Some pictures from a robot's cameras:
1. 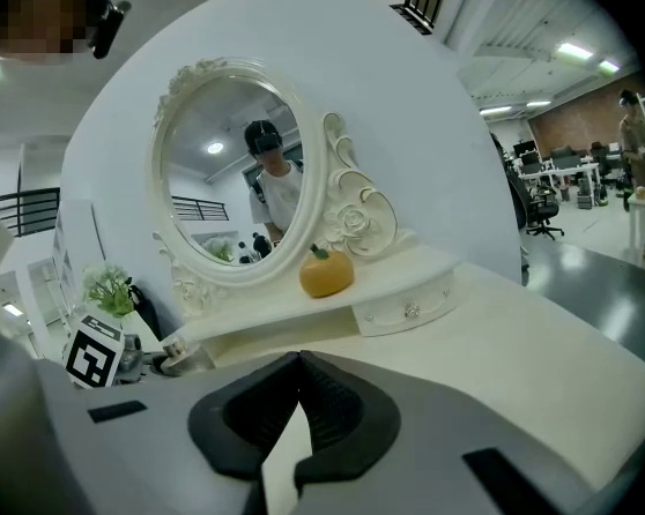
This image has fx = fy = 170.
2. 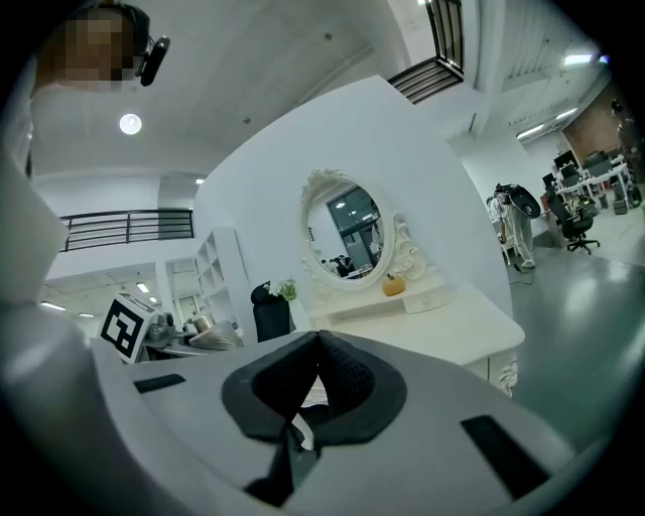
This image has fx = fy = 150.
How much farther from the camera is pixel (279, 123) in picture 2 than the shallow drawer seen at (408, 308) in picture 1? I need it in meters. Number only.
0.827
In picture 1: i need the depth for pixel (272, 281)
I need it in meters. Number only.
0.397
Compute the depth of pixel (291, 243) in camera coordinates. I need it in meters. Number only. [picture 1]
0.368
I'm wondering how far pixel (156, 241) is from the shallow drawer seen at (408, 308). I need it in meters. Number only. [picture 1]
0.681
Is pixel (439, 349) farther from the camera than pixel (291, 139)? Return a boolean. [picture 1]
False
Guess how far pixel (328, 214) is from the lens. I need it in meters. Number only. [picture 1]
0.357
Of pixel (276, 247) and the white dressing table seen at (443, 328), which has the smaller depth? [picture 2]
white dressing table seen at (443, 328)
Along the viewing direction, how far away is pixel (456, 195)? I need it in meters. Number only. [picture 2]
0.515
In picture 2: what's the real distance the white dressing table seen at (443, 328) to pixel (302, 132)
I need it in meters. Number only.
1.364
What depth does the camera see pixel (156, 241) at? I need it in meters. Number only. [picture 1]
0.409
